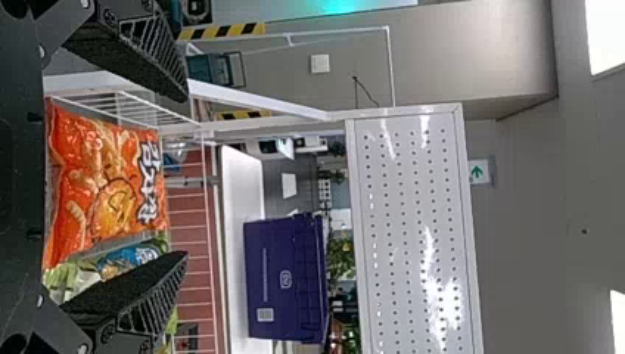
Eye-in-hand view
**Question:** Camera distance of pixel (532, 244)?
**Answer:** 2.41m.

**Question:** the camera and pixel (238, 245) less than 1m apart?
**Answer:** Nope.

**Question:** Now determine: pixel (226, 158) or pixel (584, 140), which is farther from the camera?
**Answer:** Pixel (584, 140).

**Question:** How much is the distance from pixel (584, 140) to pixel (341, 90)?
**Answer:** 1.50m.

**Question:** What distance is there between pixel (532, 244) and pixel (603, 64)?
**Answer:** 1.33m.

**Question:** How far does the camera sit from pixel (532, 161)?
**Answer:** 2.37m.

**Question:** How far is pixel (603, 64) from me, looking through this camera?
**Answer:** 1.70m.

